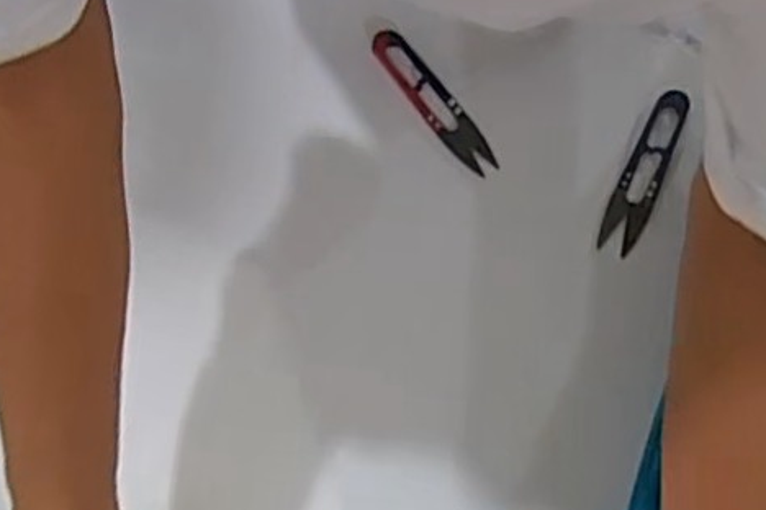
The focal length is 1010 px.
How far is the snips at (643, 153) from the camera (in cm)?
64.7
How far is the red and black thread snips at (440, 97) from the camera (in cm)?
66.4
